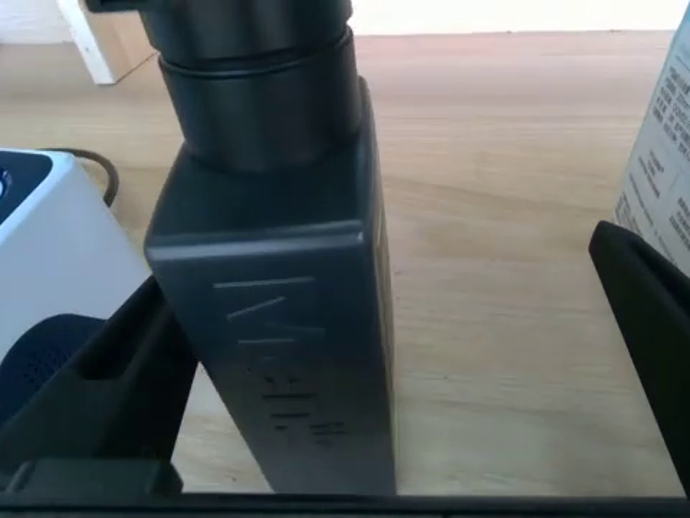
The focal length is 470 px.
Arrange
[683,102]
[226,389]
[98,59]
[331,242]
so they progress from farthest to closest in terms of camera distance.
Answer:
[98,59] > [683,102] > [226,389] > [331,242]

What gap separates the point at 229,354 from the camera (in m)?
0.08

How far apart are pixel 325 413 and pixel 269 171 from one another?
0.164 feet

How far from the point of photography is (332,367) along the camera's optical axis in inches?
3.37

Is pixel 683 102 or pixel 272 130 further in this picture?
pixel 683 102

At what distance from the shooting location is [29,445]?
68 mm

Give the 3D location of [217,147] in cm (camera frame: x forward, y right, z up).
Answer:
(7.5, -2.0, 1.7)

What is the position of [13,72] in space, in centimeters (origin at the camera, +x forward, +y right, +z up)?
(40.9, -27.3, 15.4)

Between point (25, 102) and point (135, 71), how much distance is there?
0.267ft

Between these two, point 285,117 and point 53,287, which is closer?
point 285,117

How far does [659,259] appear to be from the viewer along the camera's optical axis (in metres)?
0.10

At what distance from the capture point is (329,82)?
0.07 meters

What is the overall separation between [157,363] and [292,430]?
0.106 feet

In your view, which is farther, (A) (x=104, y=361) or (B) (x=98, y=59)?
(B) (x=98, y=59)

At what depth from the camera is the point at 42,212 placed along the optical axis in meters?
0.14

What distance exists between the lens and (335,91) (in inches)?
2.92

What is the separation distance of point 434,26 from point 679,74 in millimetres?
259

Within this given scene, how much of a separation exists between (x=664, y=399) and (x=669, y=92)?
0.11m

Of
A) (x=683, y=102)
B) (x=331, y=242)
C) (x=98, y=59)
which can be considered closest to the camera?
(x=331, y=242)

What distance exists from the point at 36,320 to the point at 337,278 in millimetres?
116

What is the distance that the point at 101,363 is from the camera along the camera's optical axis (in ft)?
0.27

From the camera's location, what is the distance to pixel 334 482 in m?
0.12

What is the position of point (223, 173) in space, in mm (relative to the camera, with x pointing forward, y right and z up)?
(77, -19, 14)
